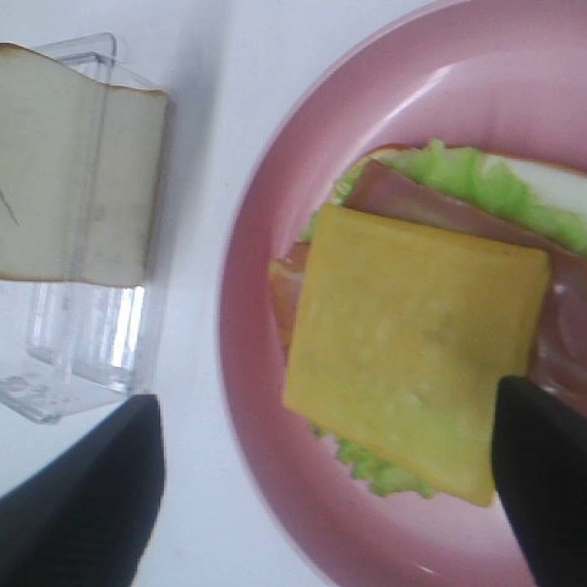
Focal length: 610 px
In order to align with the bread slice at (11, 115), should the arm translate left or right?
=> Left
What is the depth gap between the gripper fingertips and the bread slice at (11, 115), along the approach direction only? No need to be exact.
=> 17 cm
